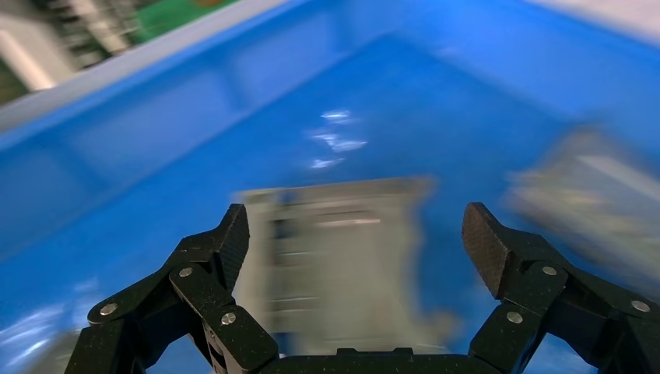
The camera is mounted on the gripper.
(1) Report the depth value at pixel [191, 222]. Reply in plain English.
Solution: In camera coordinates, pixel [191, 222] has a depth of 10.2 inches.
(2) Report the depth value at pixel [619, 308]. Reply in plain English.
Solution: In camera coordinates, pixel [619, 308] has a depth of 3.5 inches.
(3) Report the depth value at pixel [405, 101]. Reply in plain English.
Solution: In camera coordinates, pixel [405, 101] has a depth of 12.0 inches.
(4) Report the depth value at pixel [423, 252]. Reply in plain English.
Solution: In camera coordinates, pixel [423, 252] has a depth of 8.8 inches.
